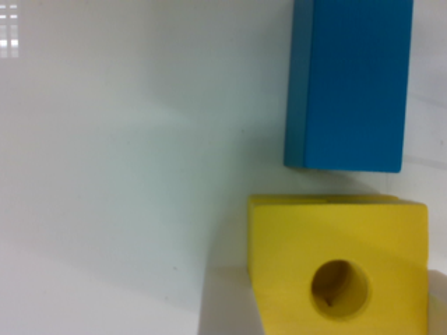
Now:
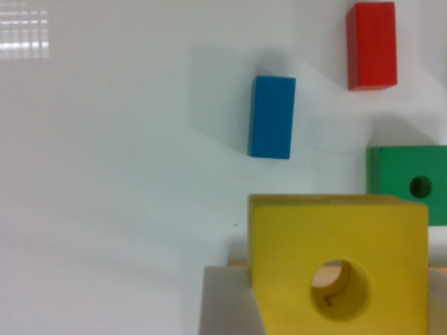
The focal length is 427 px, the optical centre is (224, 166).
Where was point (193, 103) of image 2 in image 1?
[158, 46]
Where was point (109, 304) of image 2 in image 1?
out of view
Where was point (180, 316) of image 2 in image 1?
out of view
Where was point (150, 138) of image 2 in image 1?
[58, 127]
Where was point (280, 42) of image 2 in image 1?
out of view
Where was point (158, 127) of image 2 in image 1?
[78, 101]
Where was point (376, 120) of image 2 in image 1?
out of view
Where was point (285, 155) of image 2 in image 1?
[389, 163]
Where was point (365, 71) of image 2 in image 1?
out of view
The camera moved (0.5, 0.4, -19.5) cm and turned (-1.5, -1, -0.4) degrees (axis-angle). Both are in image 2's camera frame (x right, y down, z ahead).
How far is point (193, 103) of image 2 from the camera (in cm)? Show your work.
Match in image 1: (158, 46)
Lens distortion: small
With the camera's turn undone = (158, 46) rotated by (1.5, 1, 0.4) degrees = (166, 34)
Shift in y = 34 - 103 = -69 px
Pixels from centre = 34 - 166 = -132 px
Depth = (focal length * move down - pixels from centre * move ahead) / shift = (427 * 0.4 - (-132) * (-19.5)) / (-69) = (170.8 - 2574) / (-69) = -2403.2 / (-69) = 34.8 cm
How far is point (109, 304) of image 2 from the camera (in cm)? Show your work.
Match in image 1: out of view, so can't triangulate
Depth by eye ≈ 35.5 cm
